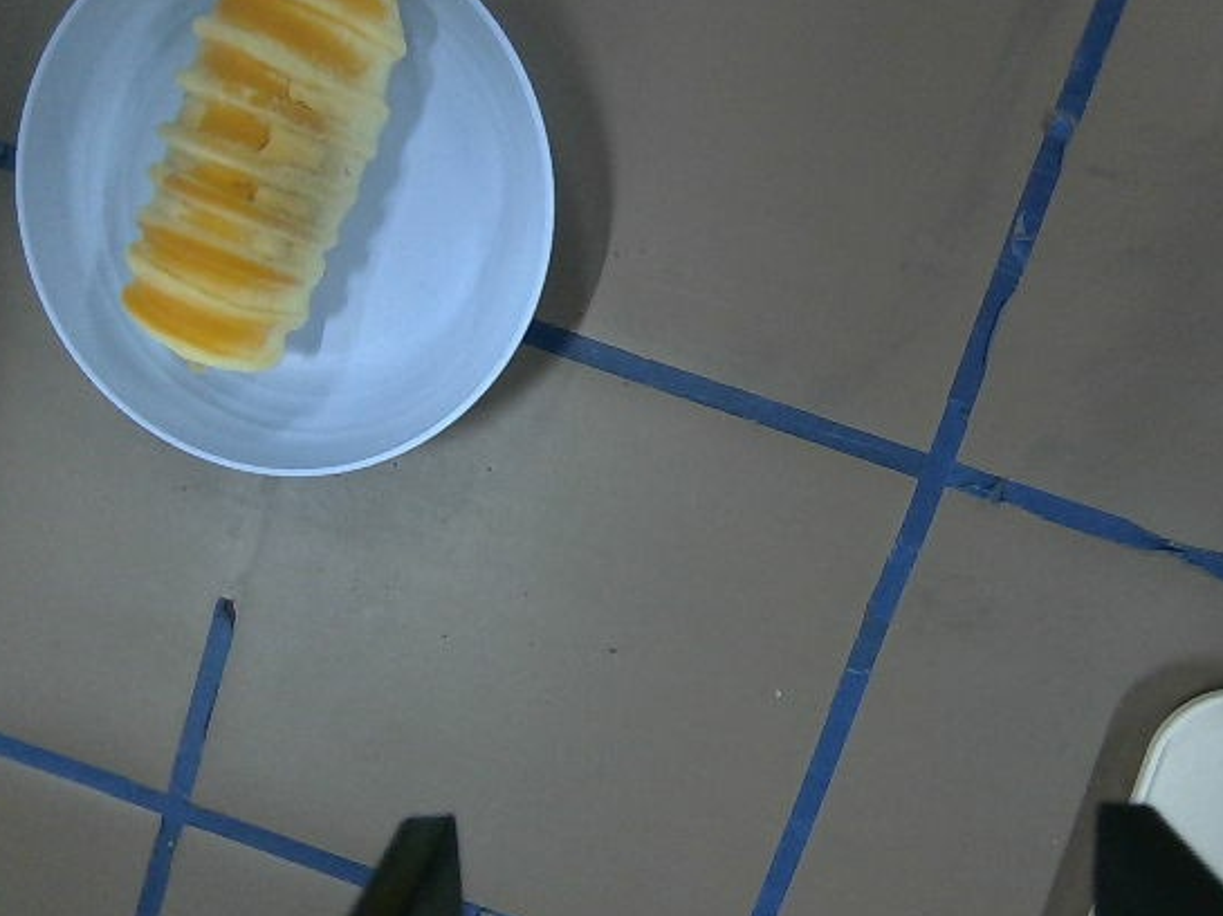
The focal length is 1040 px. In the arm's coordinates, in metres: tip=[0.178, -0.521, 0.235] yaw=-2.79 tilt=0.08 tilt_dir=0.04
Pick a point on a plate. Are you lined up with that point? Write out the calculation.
Plate: pixel (427, 297)
Going straight down, the gripper lands at: (775, 552)
Offset right in the image ≈ -0.129 m
Offset up in the image ≈ 0.099 m
Image right, in the arm's axes = (cos(yaw), sin(yaw)) = (cos(-2.79), sin(-2.79)) = (-0.939, -0.344)
Image up, in the arm's axes = (-sin(yaw), cos(yaw)) = (0.344, -0.939)
Move = offset right × image right + offset up × image up = -0.129 × (-0.939, -0.344) + 0.099 × (0.344, -0.939) = (0.155, -0.049) m
Goal = tip + move = (0.178, -0.521) + (0.155, -0.049) = (0.333, -0.570) m
Length of the move = √(0.155² + (-0.049)²) = 0.163 m
Lined up (within 0.02 m)? 0.163 ≥ 0.02, so no
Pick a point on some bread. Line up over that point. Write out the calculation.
Bread: pixel (272, 140)
Going straight down, the gripper lands at: (775, 552)
Offset right in the image ≈ -0.164 m
Offset up in the image ≈ 0.150 m
Image right, in the arm's axes = (cos(yaw), sin(yaw)) = (cos(-2.79), sin(-2.79)) = (-0.939, -0.344)
Image up, in the arm's axes = (-sin(yaw), cos(yaw)) = (0.344, -0.939)
Move = offset right × image right + offset up × image up = -0.164 × (-0.939, -0.344) + 0.150 × (0.344, -0.939) = (0.206, -0.084) m
Goal = tip + move = (0.178, -0.521) + (0.206, -0.084) = (0.384, -0.605) m
Length of the move = √(0.206² + (-0.084)²) = 0.222 m
Lined up before the move (within 0.02 m)? 0.222 ≥ 0.02, so no
